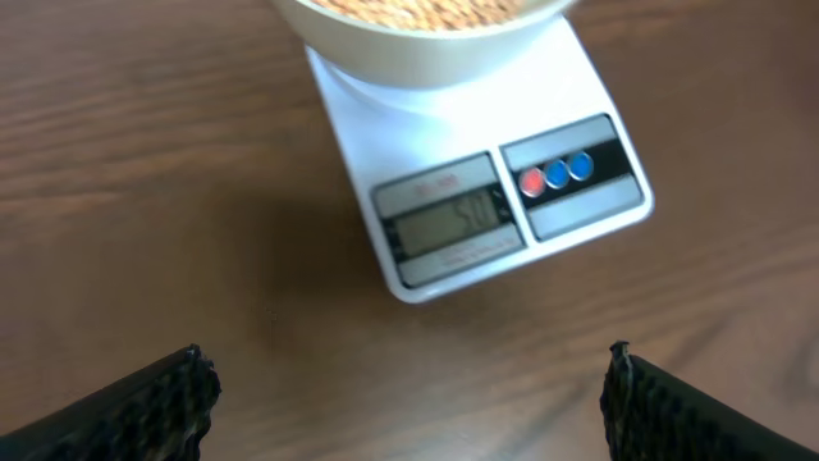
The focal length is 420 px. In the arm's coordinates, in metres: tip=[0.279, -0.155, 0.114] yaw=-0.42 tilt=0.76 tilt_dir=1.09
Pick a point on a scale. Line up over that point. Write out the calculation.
Scale: pixel (480, 192)
Going straight down, the gripper lands at: (398, 369)
Gap right in the picture ≈ 0.041 m
Gap up in the picture ≈ 0.089 m
Picture right, in the arm's axes = (cos(yaw), sin(yaw)) = (cos(-0.42), sin(-0.42)) = (0.913, -0.408)
Picture up, in the arm's axes = (-sin(yaw), cos(yaw)) = (0.408, 0.913)
Move = gap right * picture right + gap up * picture up = 0.041 * (0.913, -0.408) + 0.089 * (0.408, 0.913) = (0.074, 0.065) m
Goal = tip + move = (0.279, -0.155) + (0.074, 0.065) = (0.353, -0.090) m
Distance to move = sqrt(0.074^2 + 0.065^2) = 0.098 m
Lined up to begin with (within 0.02 m)? 0.098 >= 0.02, so no
